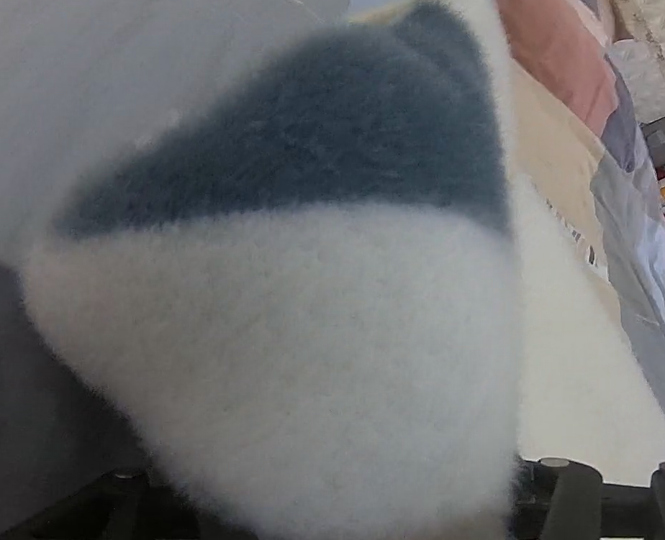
Quick one: depth of the spot at pixel (115, 75), in centimetres? Reply in plain English.
The depth is 13 cm.

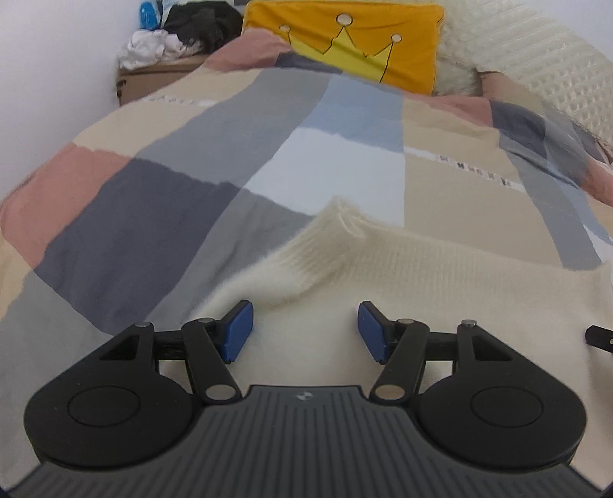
Quick one: depth of the spot at pixel (327, 123), in centimetres? Reply in plain English.
The depth is 43 cm.

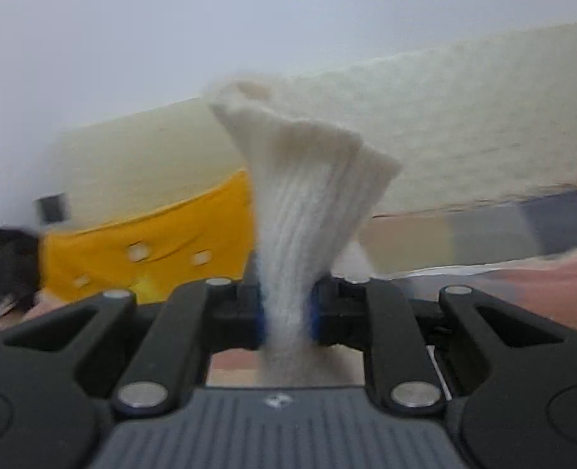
Quick one: depth of the spot at pixel (568, 271), in centimetres? Reply in plain English.
The depth is 69 cm.

